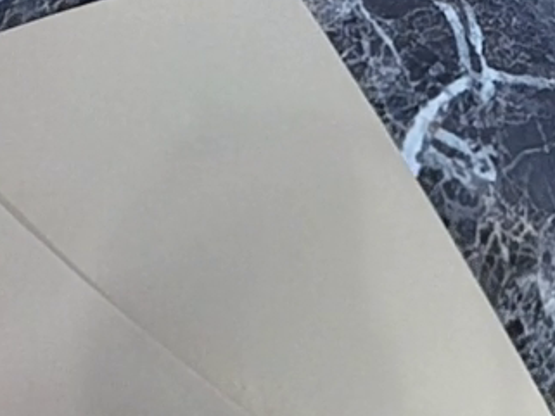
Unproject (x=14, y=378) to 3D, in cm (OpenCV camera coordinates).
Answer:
(-4.2, 2.7, 8.5)

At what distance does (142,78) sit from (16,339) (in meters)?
0.054

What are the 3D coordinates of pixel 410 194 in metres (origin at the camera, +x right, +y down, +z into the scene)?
(0.029, -0.003, 0.128)

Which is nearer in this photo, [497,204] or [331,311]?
[331,311]

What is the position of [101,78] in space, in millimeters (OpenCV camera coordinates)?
(-34, -24, 108)

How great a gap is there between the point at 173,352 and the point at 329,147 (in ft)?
0.176

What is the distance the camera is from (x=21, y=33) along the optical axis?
104 mm

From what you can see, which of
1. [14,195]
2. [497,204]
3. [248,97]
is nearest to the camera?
[14,195]

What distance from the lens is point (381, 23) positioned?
0.474 feet

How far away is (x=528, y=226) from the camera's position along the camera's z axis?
0.144 metres

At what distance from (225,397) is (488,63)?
0.384 ft

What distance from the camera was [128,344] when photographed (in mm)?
94

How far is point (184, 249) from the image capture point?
103 mm

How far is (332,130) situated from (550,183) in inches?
2.77

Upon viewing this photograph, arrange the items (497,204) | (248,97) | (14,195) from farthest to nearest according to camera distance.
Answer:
(497,204)
(248,97)
(14,195)

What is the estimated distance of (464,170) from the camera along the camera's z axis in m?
0.140

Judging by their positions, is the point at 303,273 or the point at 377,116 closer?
the point at 303,273

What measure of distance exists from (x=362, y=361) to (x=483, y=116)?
0.077 metres

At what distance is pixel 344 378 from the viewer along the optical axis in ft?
0.351

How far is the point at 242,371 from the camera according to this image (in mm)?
100

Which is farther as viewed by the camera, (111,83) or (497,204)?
(497,204)

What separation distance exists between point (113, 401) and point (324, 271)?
0.046m

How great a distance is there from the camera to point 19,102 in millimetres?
100
